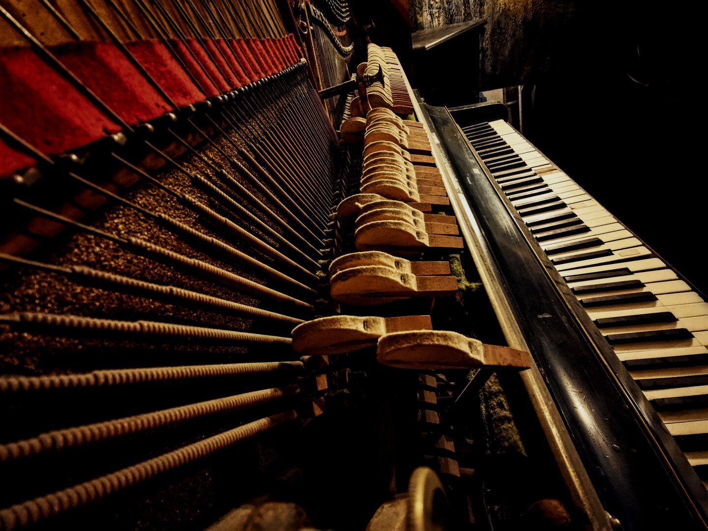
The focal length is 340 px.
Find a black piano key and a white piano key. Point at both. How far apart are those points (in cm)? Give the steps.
Black piano key: pixel (649, 336), depth ~ 36.9 cm
White piano key: pixel (653, 304), depth ~ 39.7 cm
Gap across the image ~ 4.2 cm
Depth gap = 39.7 - 36.9 = 2.8 cm
Distance = sqrt(gap across the image**2 + depth gap**2) = sqrt(4.2**2 + 2.8**2) = 5.0 cm
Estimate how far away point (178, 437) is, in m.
0.201
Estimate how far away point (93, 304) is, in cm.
19.2
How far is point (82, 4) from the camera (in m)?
0.218
